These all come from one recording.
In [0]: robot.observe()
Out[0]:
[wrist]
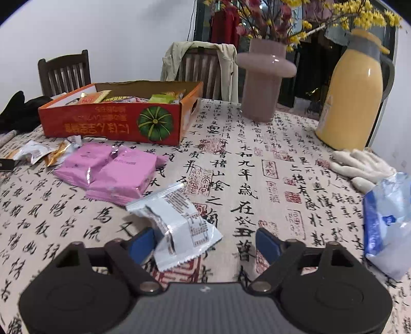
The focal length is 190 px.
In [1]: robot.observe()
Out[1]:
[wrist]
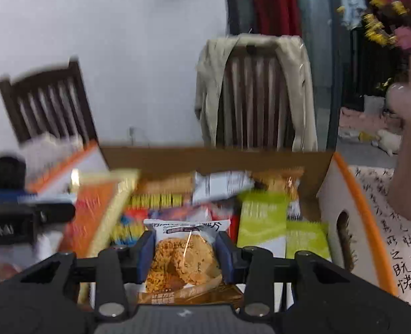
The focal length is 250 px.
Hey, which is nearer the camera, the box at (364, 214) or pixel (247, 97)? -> the box at (364, 214)
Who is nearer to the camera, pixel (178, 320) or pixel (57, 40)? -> pixel (178, 320)
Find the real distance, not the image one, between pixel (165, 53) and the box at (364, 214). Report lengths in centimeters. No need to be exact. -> 161 centimeters
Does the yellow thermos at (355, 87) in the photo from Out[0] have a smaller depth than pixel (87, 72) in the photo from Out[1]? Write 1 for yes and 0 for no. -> 1
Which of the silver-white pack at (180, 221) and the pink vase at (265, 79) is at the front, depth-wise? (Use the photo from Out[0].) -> the silver-white pack
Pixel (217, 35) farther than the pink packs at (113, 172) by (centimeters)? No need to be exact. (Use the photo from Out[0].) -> 83 centimeters
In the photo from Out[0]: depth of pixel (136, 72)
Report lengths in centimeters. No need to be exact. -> 151 centimeters
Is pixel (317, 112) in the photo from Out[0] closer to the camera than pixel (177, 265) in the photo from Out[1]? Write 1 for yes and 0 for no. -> 0
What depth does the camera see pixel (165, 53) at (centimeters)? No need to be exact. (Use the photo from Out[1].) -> 151 centimeters
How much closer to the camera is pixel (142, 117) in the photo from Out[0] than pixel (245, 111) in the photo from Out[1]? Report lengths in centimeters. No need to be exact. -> 84 centimeters
